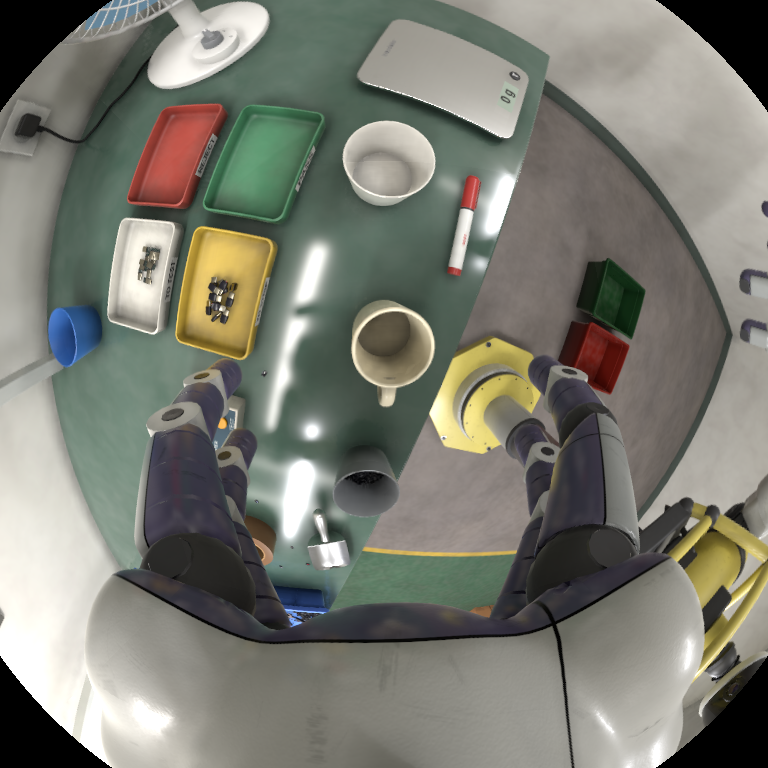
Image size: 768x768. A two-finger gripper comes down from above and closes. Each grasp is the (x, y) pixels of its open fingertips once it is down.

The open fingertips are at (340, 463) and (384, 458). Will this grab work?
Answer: No

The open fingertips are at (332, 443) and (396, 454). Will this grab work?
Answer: No

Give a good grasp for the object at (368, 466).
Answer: [[331, 463], [396, 459]]

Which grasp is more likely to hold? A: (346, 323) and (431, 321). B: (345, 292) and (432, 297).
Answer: A

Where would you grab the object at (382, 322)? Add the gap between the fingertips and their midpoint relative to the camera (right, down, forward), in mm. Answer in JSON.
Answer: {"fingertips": [[357, 353], [404, 300]], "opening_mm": 90, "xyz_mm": [-5, -71, 350]}

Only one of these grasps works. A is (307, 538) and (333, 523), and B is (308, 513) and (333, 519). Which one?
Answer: B

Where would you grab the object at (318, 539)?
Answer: [[304, 519], [340, 523]]

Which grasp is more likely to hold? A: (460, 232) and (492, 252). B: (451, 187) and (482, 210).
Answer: B

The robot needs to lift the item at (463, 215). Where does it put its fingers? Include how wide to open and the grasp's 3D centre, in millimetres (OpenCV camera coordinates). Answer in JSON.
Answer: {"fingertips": [[448, 220], [475, 229]], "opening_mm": 38, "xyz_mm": [98, -199, 308]}

